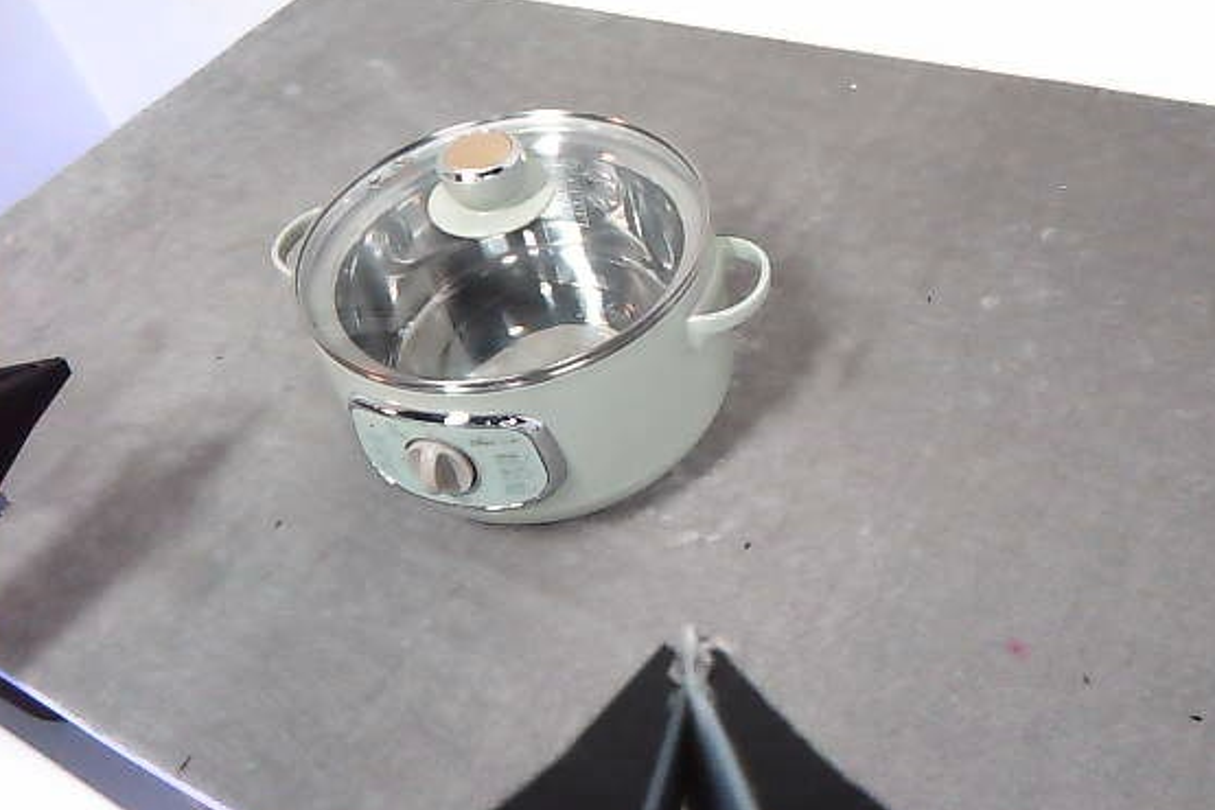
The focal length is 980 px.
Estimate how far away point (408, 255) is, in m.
0.61
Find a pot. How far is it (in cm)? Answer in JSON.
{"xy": [517, 338], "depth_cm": 66.3}
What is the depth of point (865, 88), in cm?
83.7
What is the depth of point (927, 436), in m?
0.61
